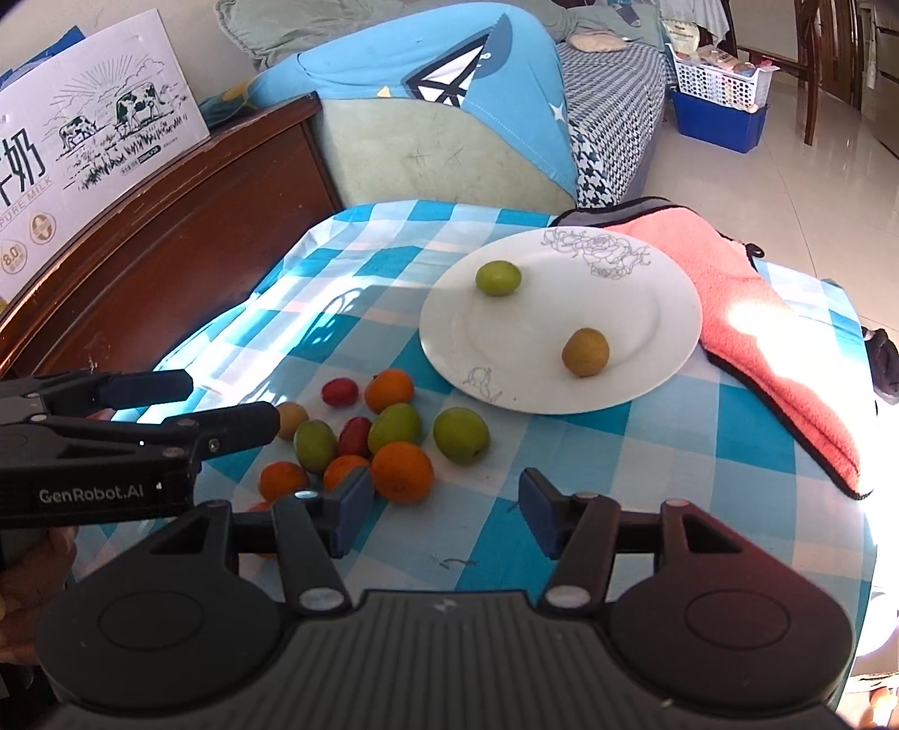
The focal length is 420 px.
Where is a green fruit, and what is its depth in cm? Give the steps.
Location: (460, 432)
Edge pixels: (440, 413), (482, 456)
Size in pixels = sqrt((482 - 440)^2 + (456 - 413)^2) = 60 px
Real size ≈ 3.3 cm
Depth = focal length * real size / size in pixels = 420 * 3.3 / 60 = 23.1 cm
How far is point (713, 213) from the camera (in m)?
0.912
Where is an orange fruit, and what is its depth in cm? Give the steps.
Location: (400, 467)
Edge pixels: (397, 441), (408, 503)
Size in pixels = sqrt((408 - 397)^2 + (503 - 441)^2) = 63 px
Real size ≈ 3.3 cm
Depth = focal length * real size / size in pixels = 420 * 3.3 / 63 = 22.0 cm
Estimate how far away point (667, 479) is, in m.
0.197
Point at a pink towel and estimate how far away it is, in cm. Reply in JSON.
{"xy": [747, 320], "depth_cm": 21.9}
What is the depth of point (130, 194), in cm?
29.7
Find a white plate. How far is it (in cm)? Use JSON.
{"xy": [498, 348], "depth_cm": 28.4}
